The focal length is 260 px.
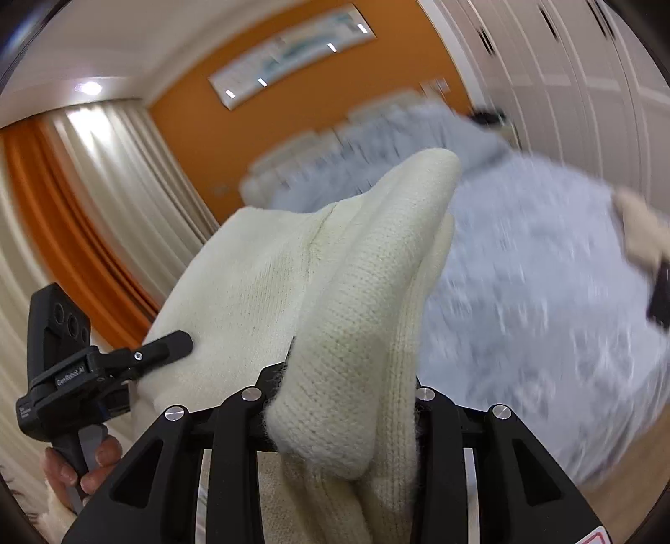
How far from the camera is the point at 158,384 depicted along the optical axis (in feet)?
0.45

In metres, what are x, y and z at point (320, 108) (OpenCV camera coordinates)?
(-0.113, -1.348, 1.685)

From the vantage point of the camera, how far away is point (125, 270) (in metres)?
1.20

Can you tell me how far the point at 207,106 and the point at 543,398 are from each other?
8.314 ft

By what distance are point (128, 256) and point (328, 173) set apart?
1398 mm

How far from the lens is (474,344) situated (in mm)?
419

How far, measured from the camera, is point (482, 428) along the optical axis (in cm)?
6.1

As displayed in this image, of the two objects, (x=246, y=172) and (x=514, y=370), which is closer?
(x=514, y=370)

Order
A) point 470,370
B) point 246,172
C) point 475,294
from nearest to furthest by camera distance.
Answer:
point 470,370
point 475,294
point 246,172

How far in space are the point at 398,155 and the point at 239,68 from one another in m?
1.56

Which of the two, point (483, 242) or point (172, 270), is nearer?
point (483, 242)

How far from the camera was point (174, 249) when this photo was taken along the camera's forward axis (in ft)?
5.58

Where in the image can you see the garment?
(356,293)

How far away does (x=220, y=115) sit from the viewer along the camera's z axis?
1669 millimetres

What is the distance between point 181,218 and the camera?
1.85 m

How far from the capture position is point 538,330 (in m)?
0.36

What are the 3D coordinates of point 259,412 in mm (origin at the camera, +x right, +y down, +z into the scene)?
(-23, 40, 70)

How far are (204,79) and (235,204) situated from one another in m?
1.24
